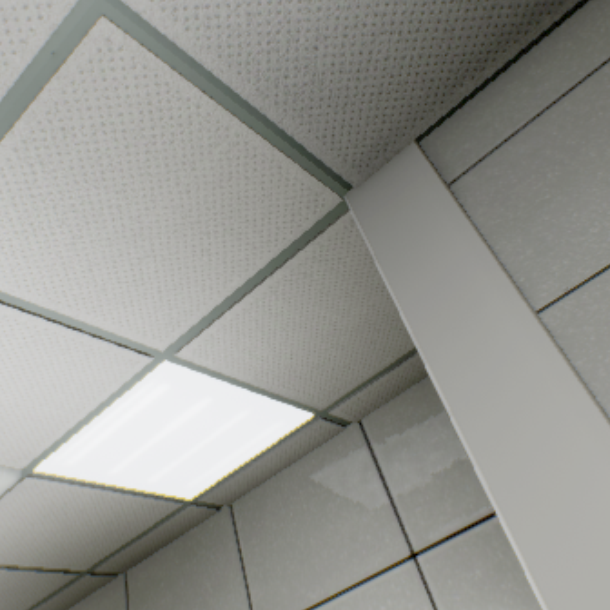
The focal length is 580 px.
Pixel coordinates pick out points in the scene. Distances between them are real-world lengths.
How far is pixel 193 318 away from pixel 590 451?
141 cm

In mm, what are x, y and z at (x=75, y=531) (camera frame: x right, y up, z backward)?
(-1280, -1228, -3316)

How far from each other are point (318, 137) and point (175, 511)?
2578 mm

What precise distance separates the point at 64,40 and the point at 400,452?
2370mm

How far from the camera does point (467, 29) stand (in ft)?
5.09

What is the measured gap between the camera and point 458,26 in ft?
5.04

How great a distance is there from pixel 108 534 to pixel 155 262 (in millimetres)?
2214

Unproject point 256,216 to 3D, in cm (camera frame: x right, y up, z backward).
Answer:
(-16, 30, -188)

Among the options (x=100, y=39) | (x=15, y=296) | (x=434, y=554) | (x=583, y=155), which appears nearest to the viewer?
(x=100, y=39)

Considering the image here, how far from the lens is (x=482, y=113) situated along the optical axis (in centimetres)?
171

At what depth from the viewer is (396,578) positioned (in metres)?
2.77

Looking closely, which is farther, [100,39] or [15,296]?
[15,296]

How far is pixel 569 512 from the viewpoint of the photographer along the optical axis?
121cm

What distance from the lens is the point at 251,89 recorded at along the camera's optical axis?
4.98ft

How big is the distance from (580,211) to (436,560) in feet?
5.99

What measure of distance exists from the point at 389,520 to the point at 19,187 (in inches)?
87.3

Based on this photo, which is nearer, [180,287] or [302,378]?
[180,287]

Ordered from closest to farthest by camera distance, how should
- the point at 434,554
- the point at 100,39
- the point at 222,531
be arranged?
the point at 100,39 → the point at 434,554 → the point at 222,531

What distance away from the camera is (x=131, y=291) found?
1.99m

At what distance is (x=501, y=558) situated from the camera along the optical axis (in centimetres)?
252

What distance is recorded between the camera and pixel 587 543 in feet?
3.84

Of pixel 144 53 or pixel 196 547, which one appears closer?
pixel 144 53

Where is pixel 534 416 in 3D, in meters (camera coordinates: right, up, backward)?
(0.49, -0.23, -1.30)
